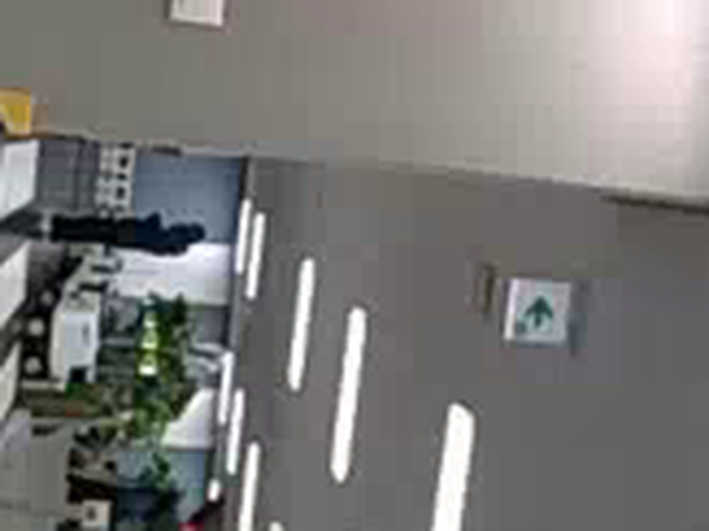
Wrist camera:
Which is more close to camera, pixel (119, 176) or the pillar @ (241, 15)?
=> the pillar @ (241, 15)
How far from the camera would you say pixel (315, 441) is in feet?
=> 25.7 ft
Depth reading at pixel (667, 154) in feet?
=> 8.1 ft
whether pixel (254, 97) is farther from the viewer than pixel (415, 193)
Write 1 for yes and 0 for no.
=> 0
